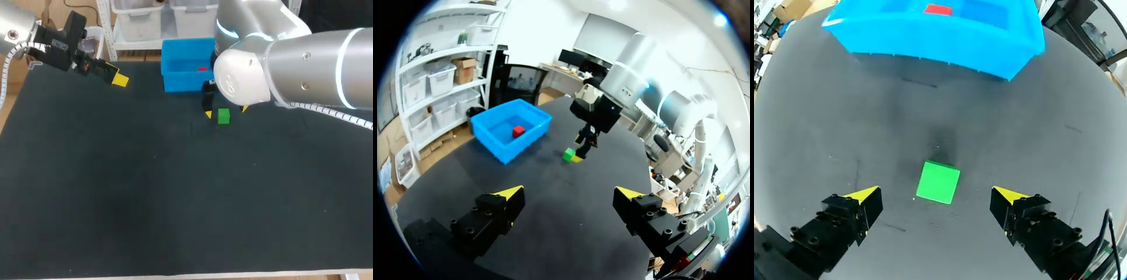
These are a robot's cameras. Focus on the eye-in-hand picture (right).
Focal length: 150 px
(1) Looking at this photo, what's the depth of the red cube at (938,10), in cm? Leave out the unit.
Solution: 12.6
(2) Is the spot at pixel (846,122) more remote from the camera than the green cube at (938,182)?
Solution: yes
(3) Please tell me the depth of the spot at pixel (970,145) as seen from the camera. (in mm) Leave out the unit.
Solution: 145
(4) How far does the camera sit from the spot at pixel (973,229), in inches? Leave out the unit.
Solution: 5.4
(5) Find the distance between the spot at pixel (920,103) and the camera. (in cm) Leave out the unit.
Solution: 14.9
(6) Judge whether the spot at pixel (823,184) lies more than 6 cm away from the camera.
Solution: yes
